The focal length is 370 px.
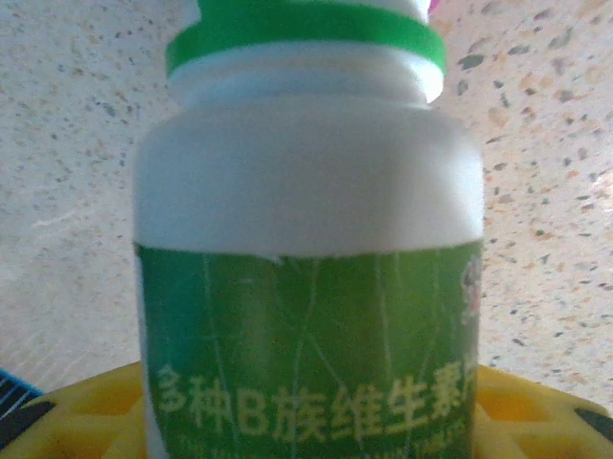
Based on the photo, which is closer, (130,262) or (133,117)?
(133,117)

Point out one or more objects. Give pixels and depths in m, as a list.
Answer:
- white bottle (306, 249): 0.043 m

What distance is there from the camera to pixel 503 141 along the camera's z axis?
9.1 centimetres

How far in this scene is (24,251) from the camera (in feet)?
0.751

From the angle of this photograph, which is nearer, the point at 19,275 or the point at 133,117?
the point at 133,117

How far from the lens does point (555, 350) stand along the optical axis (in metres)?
0.125

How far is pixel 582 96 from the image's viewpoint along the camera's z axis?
80 mm

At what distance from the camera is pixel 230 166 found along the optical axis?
0.044 metres

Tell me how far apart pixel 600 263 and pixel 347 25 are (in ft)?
0.324

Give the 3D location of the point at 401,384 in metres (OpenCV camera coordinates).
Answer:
(0.012, 0.019, 0.046)

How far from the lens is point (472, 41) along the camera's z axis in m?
0.081

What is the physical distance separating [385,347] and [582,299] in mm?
97

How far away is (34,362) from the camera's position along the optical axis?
1.254ft

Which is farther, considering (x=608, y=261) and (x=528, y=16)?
(x=608, y=261)

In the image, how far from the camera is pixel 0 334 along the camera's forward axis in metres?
0.362

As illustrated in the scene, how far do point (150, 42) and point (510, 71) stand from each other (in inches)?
3.85

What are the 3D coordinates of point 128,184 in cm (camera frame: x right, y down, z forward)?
(-7.3, -1.9, 15.3)

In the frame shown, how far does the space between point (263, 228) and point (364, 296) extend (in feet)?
0.047
